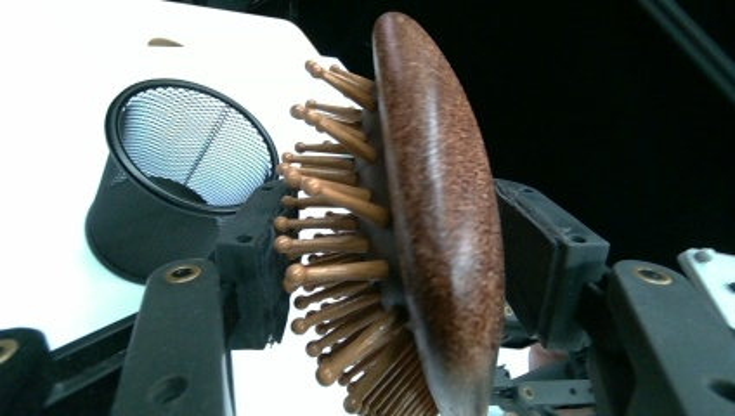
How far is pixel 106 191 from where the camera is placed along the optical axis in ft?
0.654

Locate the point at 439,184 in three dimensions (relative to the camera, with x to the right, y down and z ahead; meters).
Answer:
(0.012, -0.004, 0.061)

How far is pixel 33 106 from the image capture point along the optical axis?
255mm

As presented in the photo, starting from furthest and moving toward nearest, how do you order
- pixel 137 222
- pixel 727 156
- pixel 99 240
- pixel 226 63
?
pixel 727 156
pixel 226 63
pixel 99 240
pixel 137 222

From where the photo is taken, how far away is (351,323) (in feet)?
0.273

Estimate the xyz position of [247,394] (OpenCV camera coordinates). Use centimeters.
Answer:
(-7.8, 12.1, 24.2)

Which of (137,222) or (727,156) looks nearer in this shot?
(137,222)

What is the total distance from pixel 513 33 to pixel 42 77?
3.568ft

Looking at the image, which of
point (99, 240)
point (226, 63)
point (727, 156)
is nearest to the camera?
point (99, 240)

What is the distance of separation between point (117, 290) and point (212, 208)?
10.2 cm

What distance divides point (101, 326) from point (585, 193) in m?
1.158

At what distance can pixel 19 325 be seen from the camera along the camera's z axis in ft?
0.632

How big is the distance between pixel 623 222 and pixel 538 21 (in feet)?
1.970

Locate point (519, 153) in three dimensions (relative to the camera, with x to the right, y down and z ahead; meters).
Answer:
(0.457, -0.164, 1.129)

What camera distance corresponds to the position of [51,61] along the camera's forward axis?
28.1 centimetres

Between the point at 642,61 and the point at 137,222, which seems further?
the point at 642,61

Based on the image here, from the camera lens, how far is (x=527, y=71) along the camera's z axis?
3.468 feet

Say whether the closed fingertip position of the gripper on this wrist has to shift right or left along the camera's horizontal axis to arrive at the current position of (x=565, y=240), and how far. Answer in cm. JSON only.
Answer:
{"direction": "right", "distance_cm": 3.1}

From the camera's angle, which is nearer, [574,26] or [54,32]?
[54,32]

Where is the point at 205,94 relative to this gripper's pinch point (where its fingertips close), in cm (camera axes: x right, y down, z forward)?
(-10.6, -7.0, 11.2)

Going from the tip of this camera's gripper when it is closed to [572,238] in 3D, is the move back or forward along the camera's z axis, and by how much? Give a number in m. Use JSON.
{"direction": "back", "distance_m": 0.033}

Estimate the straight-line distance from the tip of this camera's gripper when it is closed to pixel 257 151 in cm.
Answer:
15.3

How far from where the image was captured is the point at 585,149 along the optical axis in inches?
40.73

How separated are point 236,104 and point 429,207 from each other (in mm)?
202

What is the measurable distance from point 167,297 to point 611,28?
1.172 metres

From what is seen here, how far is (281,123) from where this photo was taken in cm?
40.8

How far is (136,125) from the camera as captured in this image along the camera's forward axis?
0.674 feet
